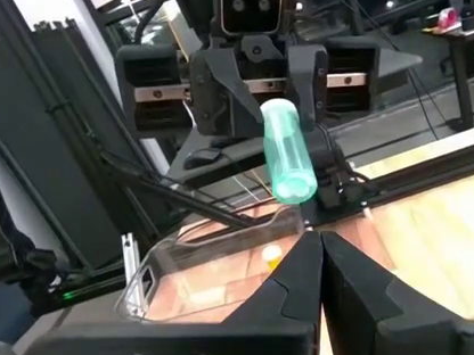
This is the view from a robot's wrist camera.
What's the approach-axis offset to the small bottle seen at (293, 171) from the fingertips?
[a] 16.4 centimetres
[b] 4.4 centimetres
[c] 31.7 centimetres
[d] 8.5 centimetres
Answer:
[b] 4.4 centimetres
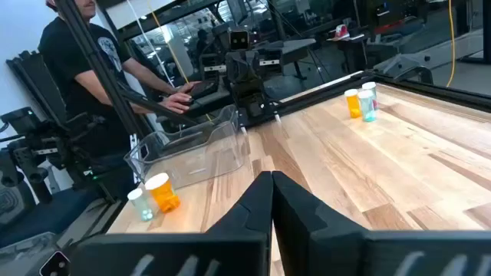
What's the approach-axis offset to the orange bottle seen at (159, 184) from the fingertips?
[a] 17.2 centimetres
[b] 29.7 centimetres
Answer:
[b] 29.7 centimetres
